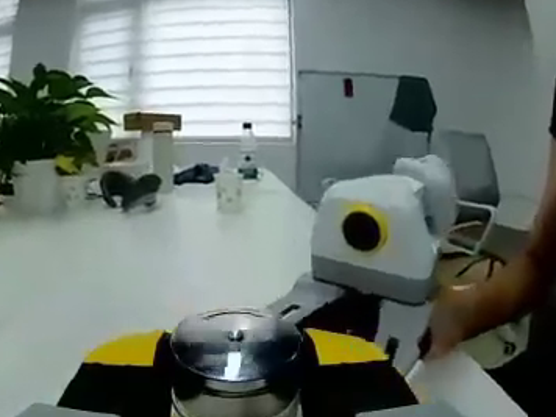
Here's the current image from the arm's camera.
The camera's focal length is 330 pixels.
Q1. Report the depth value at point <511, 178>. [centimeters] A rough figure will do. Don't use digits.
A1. two hundred thirty-five centimetres

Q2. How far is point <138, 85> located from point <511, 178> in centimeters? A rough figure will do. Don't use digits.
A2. three hundred fourteen centimetres

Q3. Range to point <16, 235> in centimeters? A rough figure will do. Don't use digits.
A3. forty-seven centimetres

